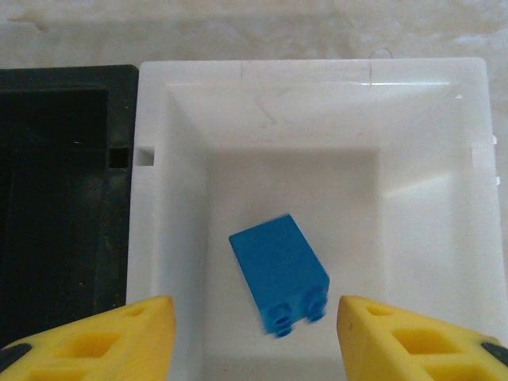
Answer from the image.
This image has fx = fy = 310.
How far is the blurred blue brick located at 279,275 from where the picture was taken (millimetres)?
133 mm
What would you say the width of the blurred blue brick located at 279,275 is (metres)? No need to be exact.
0.03 m
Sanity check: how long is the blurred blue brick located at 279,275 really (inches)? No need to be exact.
2 in
